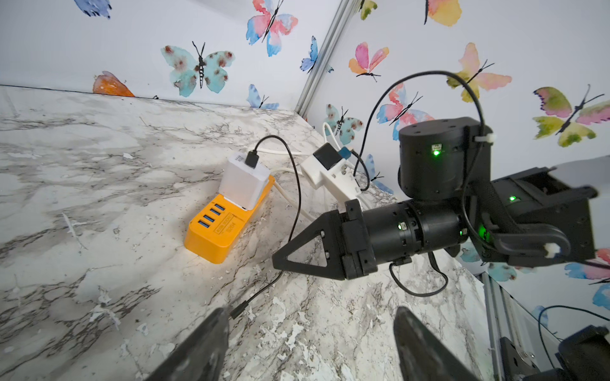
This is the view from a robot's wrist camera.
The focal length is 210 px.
### The white charger block at pixel <244, 180> is to the right of the end effector, true? Write 1 for yes and 0 for no.
0

### fingers to the orange power strip how far
Answer in m. Just the number.
0.183

### Suppose you drive the end effector forward by 0.08 m. Would you still come up short of the white charger block at pixel <244, 180>? Write 1 for yes and 0 for no.
1

